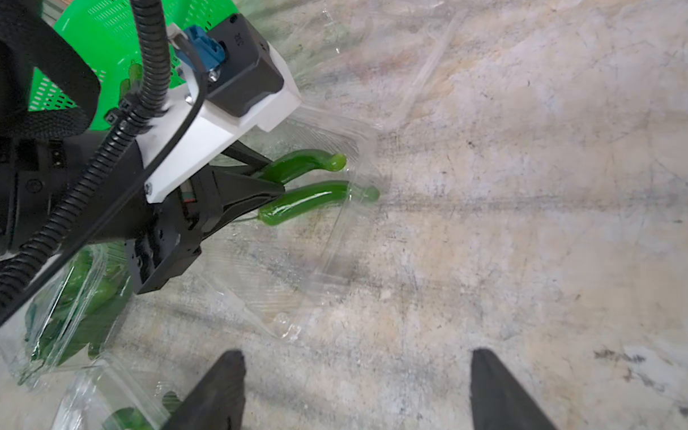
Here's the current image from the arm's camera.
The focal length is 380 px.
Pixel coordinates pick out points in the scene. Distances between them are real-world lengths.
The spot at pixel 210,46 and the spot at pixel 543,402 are 229 mm apart.
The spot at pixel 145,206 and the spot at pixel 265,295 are 149 mm apart.
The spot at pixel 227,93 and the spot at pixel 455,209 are 164 mm apart.
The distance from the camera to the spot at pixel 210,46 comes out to 154 mm.
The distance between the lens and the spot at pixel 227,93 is 161 mm.
